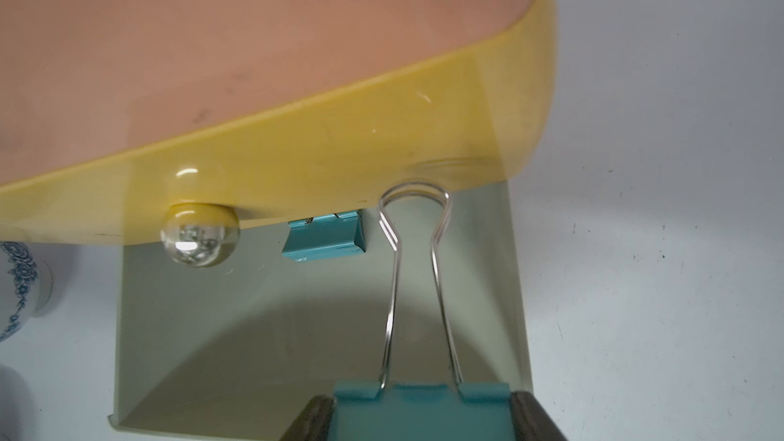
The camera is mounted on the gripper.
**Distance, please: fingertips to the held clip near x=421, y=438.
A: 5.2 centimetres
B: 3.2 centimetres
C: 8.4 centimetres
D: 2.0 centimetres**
D

